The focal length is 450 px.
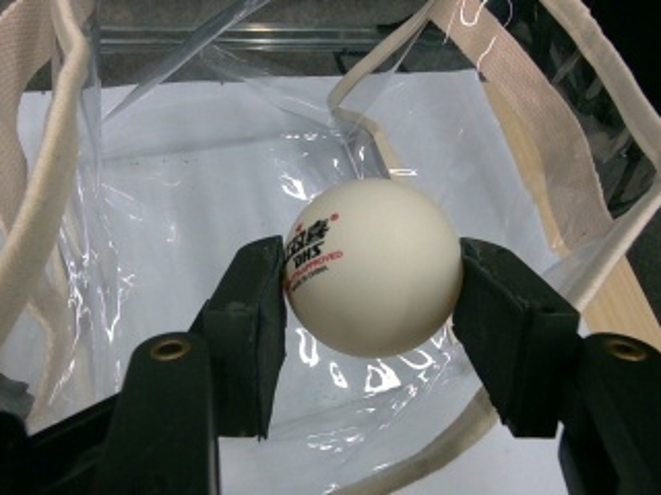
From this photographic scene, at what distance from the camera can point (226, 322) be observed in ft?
0.222

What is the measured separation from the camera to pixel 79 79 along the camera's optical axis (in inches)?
4.08

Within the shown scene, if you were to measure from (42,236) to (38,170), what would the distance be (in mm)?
13

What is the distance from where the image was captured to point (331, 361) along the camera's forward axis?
30.0cm

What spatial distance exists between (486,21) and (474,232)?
165mm

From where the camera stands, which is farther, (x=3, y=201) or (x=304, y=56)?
(x=304, y=56)

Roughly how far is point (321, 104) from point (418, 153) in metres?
0.091

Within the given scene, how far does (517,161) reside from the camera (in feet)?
1.330

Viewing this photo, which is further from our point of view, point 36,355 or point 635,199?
point 635,199

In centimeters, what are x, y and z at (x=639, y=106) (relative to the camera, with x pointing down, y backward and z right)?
(-5.7, -17.8, 12.4)

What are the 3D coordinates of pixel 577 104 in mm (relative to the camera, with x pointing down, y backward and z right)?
(-74, -229, 128)

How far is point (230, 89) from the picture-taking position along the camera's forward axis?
0.356 m

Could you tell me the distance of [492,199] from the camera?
0.385 meters

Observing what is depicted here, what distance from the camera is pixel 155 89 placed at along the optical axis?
1.115 feet

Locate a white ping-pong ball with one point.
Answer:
[372, 267]

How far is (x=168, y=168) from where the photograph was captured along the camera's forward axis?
32.4 centimetres

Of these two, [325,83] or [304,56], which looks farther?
[304,56]

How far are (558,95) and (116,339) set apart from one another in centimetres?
29.4
